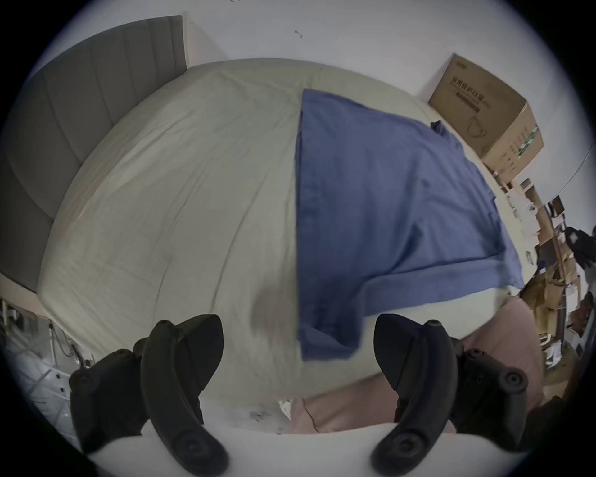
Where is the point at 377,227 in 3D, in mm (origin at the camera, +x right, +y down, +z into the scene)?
(91, -14, 189)

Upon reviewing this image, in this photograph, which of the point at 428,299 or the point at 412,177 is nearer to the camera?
the point at 428,299

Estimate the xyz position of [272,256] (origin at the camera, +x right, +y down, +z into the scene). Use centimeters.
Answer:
(-2.3, 1.6, 15.8)

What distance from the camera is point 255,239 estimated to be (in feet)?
0.534

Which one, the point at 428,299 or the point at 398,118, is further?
the point at 398,118

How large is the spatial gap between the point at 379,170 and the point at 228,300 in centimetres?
25.1

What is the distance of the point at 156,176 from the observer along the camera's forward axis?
17.8 centimetres

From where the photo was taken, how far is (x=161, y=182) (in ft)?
0.575

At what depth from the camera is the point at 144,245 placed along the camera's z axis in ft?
0.464

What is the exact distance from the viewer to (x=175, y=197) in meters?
0.170

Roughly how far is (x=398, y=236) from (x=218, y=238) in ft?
0.647

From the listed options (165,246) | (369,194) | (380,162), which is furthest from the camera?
(380,162)

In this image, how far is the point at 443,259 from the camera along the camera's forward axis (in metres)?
0.186

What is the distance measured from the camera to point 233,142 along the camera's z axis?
8.54 inches

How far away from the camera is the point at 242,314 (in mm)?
137

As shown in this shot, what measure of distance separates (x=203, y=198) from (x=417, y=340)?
0.213 meters

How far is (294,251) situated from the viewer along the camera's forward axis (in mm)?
165

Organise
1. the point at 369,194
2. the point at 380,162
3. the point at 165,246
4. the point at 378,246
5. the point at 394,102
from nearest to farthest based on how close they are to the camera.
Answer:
the point at 165,246 → the point at 378,246 → the point at 369,194 → the point at 380,162 → the point at 394,102

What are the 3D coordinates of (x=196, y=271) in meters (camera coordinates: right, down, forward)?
(-0.092, 0.029, 0.142)

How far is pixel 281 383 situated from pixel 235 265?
11.4 cm

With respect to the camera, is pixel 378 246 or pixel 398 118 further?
pixel 398 118

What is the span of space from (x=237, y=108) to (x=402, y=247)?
0.360 metres

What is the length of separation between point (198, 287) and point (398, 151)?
37.0 centimetres
